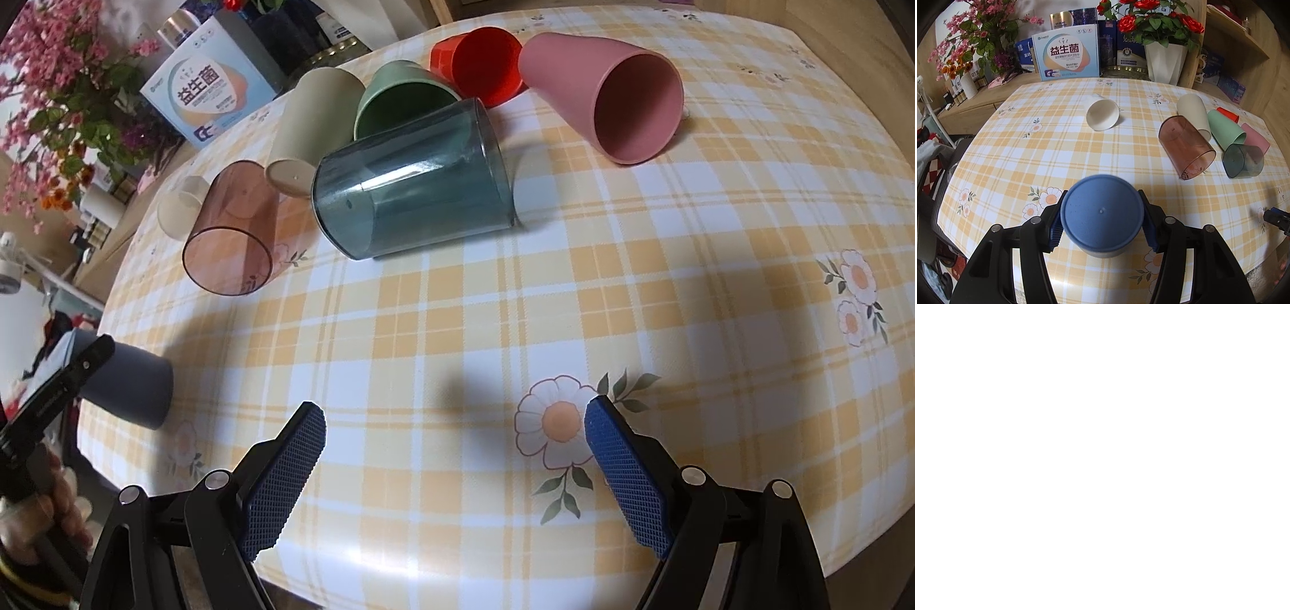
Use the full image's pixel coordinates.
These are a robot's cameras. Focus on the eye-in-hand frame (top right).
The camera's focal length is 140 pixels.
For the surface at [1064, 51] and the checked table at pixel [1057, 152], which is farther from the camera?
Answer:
surface at [1064, 51]
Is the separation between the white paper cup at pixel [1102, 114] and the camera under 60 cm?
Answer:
Yes
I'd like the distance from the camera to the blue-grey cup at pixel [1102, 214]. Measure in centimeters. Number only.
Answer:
8.3
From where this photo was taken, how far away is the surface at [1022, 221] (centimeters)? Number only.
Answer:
17.0
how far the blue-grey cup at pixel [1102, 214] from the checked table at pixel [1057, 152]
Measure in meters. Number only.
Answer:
0.191
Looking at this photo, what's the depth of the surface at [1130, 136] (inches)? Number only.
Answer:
10.7
